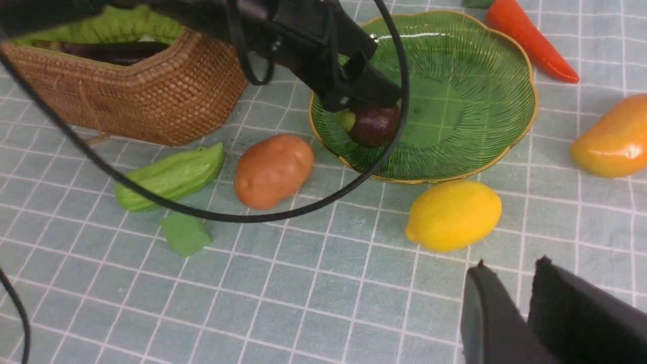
- Estimate how far from the lens the point at [400, 305] is. [cm]
- 43.5 centimeters
- Give the 3D distance separating the point at [519, 211] and the eggplant at [111, 50]. [cm]
- 52.2 centimeters
- Where in the image do you see the basket, and how far from the camera (in cm)?
- [152, 96], 48.7 centimeters
